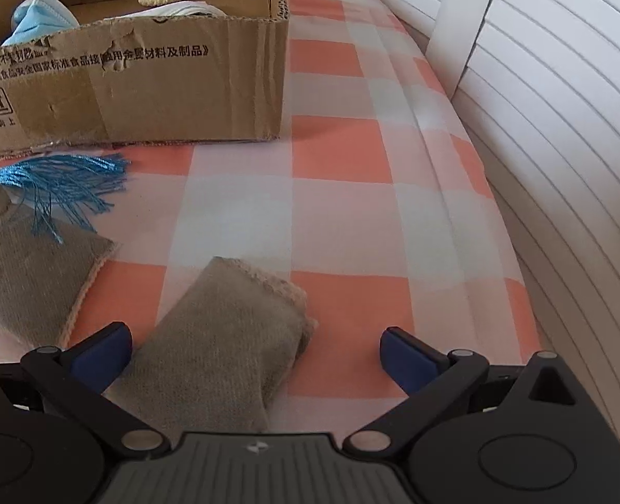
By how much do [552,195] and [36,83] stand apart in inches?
14.44

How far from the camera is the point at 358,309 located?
166mm

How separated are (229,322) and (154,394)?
41 mm

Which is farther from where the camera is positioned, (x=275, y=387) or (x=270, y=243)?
(x=270, y=243)

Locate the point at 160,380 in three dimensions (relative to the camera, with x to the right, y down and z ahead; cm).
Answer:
(-5.5, 4.9, 13.2)

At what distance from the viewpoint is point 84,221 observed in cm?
17.0

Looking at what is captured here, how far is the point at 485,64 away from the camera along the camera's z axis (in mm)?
285

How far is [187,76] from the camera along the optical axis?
6.59 inches

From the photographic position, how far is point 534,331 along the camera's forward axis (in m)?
0.17

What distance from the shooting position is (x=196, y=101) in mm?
182

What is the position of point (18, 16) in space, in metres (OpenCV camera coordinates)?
(-0.226, -0.190, 0.199)

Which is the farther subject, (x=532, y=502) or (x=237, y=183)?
(x=237, y=183)

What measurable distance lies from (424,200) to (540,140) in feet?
0.50

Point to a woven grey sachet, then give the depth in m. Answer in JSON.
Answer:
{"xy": [219, 340], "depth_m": 0.143}

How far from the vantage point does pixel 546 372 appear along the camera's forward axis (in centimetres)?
7.7

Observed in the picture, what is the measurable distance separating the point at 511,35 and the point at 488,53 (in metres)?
0.03

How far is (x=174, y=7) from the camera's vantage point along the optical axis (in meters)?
0.22

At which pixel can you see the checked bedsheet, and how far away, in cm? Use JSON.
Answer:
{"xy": [374, 174], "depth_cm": 21.3}

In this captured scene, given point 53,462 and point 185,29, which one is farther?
point 185,29
